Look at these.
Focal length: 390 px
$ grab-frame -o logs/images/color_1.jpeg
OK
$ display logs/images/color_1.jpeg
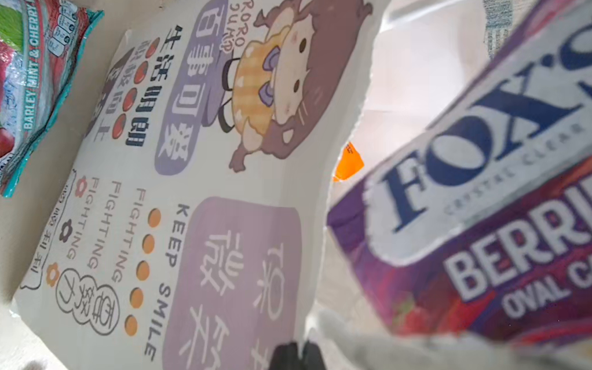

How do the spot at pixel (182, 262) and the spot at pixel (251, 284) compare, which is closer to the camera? The spot at pixel (251, 284).
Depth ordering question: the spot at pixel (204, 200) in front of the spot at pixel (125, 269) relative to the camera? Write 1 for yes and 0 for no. 1
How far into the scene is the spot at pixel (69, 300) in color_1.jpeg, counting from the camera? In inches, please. ~7.7 inches.
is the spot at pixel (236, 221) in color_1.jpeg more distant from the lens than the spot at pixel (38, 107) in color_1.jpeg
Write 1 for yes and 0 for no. 0
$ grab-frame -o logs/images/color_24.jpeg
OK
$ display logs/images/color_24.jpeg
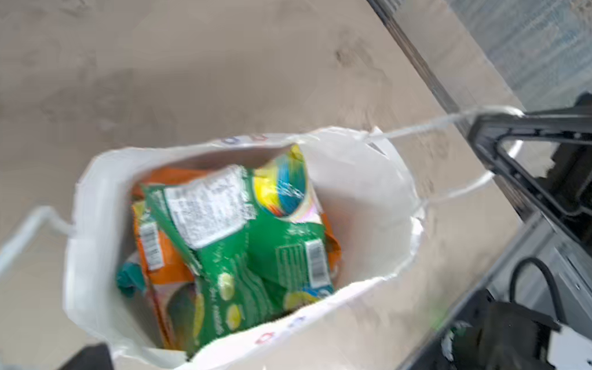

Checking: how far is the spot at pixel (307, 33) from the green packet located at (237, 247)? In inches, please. ~18.5 inches.
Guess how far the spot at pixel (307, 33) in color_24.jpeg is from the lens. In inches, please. ~26.5 inches.
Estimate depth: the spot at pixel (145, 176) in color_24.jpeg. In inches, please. ~13.0 inches.
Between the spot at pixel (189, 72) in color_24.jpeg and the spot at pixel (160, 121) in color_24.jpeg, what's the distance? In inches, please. ~3.5 inches.
